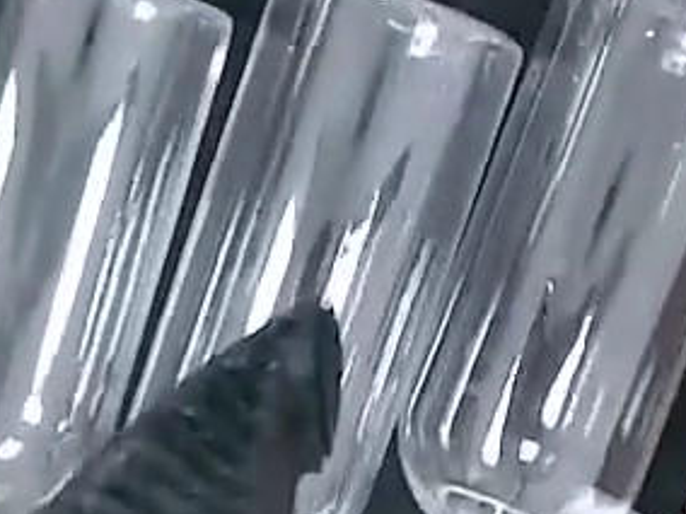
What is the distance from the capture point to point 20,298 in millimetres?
177

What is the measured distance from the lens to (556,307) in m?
0.175

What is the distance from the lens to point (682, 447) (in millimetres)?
203

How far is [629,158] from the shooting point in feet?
0.560

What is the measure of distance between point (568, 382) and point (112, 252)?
0.251 ft

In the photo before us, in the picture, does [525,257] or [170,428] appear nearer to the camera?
[170,428]

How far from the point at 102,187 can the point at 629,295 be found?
8.6 cm

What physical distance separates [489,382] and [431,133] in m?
0.042

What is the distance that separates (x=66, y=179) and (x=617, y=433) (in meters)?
0.097

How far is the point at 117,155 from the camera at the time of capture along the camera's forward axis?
0.576 ft

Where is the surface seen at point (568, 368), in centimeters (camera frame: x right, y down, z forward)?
(3.6, 1.8, 17.6)

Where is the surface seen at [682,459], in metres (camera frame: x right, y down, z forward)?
(0.063, 0.038, 0.203)

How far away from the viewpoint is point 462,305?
0.184 metres

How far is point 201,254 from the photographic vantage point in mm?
192

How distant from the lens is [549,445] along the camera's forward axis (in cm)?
17.8

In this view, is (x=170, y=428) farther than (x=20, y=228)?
No

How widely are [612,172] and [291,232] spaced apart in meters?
0.053

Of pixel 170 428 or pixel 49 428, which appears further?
pixel 49 428

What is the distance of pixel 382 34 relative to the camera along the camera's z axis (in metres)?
0.172

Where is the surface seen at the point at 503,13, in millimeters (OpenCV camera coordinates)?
(29, -44, 193)

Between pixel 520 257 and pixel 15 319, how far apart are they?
0.264ft
